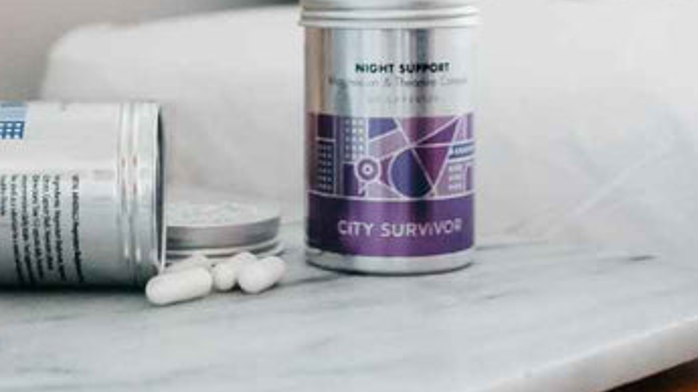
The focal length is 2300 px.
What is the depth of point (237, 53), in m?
1.020
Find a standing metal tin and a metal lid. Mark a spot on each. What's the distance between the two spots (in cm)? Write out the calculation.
Standing metal tin: at (389, 126), depth ~ 75.7 cm
Metal lid: at (389, 5), depth ~ 75.8 cm
Offset across the image ~ 4.0 cm
Depth offset = 75.8 - 75.7 = 0.1 cm
Straight-line distance = sqrt(offset across the image**2 + depth offset**2) = sqrt(4.0**2 + 0.1**2) = 4.0 cm
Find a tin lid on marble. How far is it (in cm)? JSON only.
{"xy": [219, 225], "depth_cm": 79.8}
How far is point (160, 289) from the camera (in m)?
0.732
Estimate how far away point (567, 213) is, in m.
0.881
